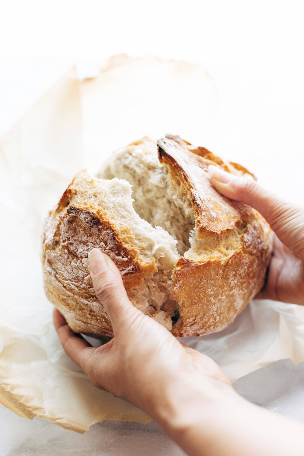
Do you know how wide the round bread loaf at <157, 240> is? 220 mm
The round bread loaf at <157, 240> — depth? 481 mm
